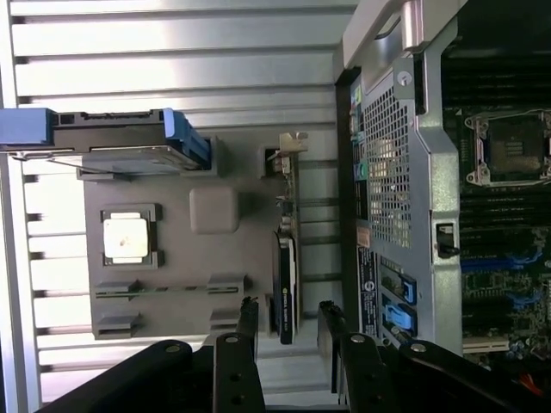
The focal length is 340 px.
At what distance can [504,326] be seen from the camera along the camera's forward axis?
13.58 inches

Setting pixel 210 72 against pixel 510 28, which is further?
pixel 210 72

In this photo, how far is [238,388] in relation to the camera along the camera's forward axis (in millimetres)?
78

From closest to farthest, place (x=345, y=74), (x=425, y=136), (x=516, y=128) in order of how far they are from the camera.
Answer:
1. (x=425, y=136)
2. (x=345, y=74)
3. (x=516, y=128)

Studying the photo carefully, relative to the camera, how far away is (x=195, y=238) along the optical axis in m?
0.346

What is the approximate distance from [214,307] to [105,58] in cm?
27.9

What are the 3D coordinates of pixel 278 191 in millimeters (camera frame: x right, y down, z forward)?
(4, -20, 350)

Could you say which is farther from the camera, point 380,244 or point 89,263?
point 89,263

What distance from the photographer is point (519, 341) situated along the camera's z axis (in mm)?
347

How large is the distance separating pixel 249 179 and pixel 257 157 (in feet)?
0.080

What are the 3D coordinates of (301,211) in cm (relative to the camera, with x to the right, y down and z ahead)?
(2.8, 0.1, 35.4)

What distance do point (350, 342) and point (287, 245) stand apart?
0.562 ft

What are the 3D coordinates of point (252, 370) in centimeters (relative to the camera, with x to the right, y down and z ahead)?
(-0.6, 4.1, 8.6)

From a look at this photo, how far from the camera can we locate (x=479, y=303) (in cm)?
34.4

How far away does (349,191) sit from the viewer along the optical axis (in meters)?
0.335

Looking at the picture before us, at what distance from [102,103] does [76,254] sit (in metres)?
0.157

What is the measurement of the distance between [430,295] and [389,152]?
104mm

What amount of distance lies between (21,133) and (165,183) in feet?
0.524

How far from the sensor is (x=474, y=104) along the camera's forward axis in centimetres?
33.5

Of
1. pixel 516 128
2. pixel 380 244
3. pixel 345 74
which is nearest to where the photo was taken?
pixel 380 244

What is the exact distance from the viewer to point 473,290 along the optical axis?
344mm

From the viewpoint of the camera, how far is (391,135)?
238mm

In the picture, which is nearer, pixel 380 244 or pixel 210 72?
pixel 380 244
